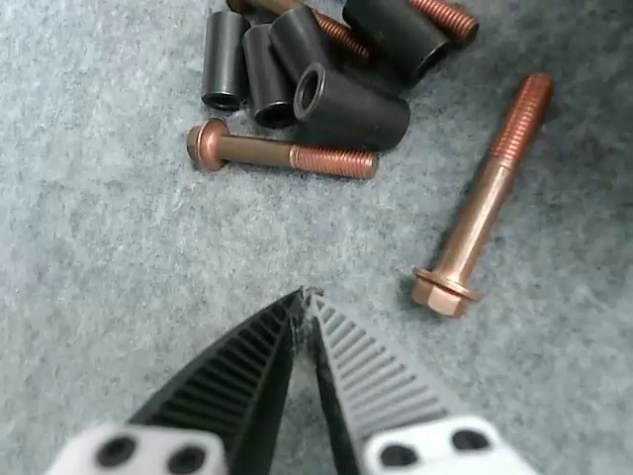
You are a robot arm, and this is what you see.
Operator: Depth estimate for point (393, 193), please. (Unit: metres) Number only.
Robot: 0.148
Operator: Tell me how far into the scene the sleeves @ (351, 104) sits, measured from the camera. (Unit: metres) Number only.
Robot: 0.135
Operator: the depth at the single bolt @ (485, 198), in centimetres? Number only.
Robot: 12.7
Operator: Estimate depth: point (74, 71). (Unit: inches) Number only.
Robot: 9.1
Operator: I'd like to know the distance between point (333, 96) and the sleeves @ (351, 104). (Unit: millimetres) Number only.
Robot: 7
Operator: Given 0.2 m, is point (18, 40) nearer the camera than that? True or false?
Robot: False
